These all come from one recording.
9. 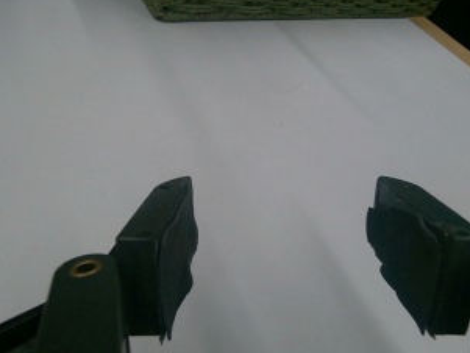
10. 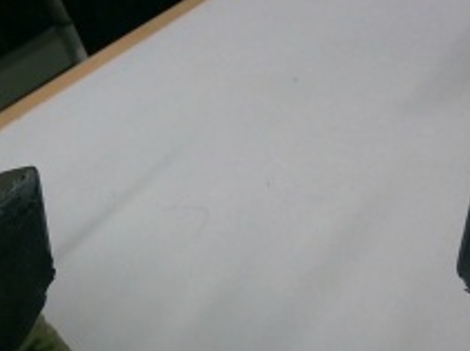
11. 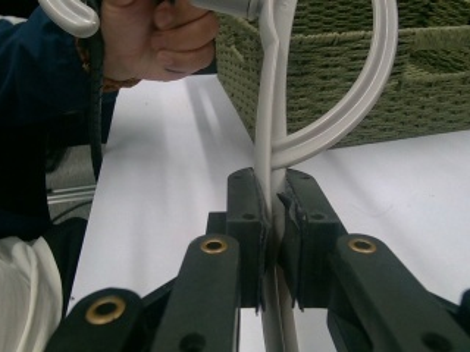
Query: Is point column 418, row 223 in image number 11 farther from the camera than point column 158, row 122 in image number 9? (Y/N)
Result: Y
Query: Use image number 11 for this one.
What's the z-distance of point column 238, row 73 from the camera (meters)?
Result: 0.395 meters
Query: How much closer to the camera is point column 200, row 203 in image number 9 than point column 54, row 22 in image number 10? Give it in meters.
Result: 1.687 meters
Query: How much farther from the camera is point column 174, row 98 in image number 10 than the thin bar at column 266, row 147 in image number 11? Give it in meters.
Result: 0.310 meters
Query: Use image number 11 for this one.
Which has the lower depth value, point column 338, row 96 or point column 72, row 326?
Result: point column 72, row 326
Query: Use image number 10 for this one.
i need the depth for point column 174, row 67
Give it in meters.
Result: 0.471 meters
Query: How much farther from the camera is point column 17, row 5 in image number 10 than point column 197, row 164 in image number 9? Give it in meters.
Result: 1.693 meters
